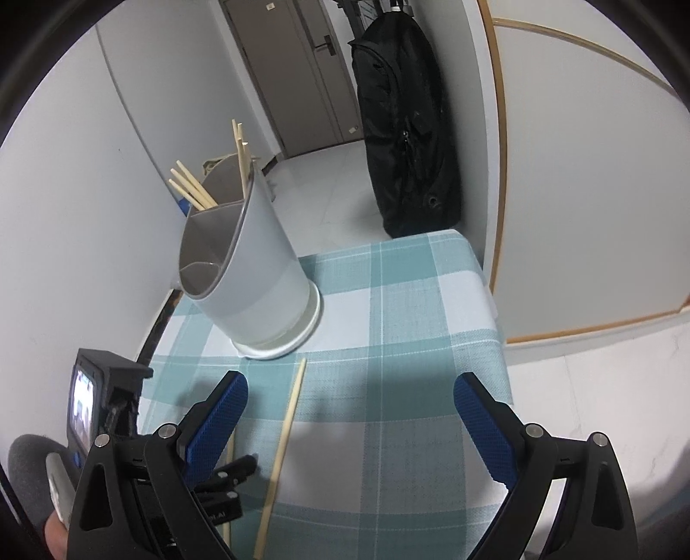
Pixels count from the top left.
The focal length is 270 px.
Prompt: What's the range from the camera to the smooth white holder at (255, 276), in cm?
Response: Depth: 20.1 cm.

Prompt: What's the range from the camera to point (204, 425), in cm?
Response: Depth: 6.8 cm.

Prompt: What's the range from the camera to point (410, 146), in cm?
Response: Depth: 35.3 cm.

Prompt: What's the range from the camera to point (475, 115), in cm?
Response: Depth: 22.6 cm.

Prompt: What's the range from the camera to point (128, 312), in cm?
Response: Depth: 89.0 cm.

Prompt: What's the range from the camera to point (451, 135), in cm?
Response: Depth: 36.2 cm.

